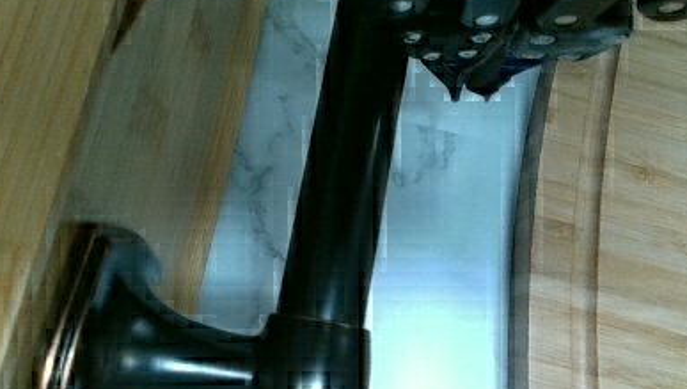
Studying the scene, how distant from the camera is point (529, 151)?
0.215 meters

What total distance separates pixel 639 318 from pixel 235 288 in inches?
5.75

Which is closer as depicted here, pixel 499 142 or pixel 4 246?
pixel 4 246

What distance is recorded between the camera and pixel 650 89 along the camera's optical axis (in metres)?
0.213

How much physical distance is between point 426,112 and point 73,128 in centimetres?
15.6

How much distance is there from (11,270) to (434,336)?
0.150 meters

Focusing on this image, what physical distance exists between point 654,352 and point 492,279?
0.196ft

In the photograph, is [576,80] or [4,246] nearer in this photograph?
[4,246]

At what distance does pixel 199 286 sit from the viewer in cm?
20.1

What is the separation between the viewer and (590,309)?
0.192m

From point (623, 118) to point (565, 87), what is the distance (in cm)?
2.5

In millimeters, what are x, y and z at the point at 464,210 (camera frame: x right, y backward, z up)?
(47, -213, -6)

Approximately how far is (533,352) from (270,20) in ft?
0.541

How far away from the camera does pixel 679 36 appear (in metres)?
0.219

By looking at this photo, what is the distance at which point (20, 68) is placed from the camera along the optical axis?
0.293 feet

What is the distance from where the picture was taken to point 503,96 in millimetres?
225

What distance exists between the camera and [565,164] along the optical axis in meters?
0.205

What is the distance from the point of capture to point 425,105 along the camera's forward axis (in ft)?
0.733

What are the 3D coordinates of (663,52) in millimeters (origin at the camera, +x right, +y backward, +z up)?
(128, -217, 57)

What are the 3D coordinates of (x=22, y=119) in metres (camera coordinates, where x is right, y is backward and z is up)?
(-0.051, -0.088, 0.012)
